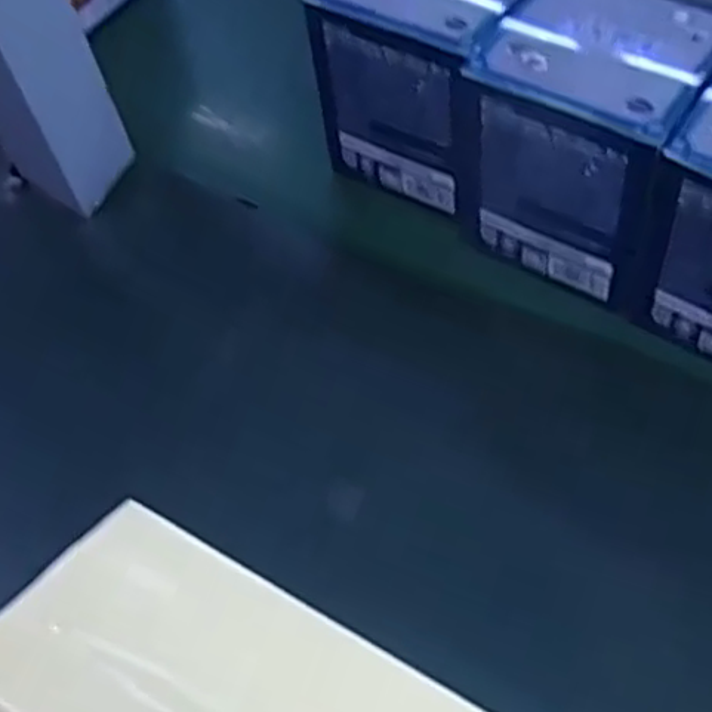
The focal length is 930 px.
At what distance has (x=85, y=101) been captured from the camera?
1.396 feet

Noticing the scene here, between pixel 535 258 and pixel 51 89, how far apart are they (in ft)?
0.713

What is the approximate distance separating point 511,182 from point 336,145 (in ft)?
0.339

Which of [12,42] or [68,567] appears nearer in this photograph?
[68,567]

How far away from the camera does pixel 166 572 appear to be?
33.5 cm

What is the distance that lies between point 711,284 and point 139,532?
0.227 metres

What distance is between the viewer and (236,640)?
1.064 feet

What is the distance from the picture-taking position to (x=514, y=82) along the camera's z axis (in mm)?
342

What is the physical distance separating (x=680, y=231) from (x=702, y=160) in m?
0.029

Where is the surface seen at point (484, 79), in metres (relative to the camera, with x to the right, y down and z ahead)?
(0.048, -0.102, 0.345)

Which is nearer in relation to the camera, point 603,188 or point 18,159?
point 603,188

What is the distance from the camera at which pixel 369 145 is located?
16.91 inches

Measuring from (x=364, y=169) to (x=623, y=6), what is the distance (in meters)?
0.137

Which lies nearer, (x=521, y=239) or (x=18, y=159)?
(x=521, y=239)

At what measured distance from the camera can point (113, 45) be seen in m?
0.558

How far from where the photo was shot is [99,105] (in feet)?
1.420

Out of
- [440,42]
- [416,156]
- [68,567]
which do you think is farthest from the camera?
[416,156]

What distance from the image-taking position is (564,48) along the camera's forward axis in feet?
1.124

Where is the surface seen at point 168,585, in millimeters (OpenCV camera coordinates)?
(-67, 82, 332)

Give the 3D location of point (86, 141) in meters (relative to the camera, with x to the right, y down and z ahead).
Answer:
(-0.121, -0.096, 0.432)

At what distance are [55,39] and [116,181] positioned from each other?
2.78 inches

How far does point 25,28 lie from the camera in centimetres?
38.7

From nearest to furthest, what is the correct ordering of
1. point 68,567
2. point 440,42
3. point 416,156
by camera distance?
point 68,567, point 440,42, point 416,156
